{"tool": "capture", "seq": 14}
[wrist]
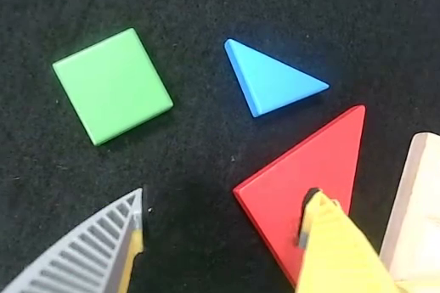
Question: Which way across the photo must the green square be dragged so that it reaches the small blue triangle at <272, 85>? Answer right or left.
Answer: right

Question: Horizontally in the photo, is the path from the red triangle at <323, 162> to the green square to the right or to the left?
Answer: left

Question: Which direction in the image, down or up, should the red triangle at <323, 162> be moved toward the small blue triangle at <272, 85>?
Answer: up

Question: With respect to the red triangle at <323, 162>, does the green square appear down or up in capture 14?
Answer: up

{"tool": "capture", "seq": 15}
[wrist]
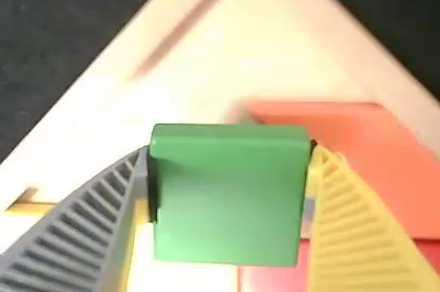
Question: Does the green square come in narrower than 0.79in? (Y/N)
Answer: N.

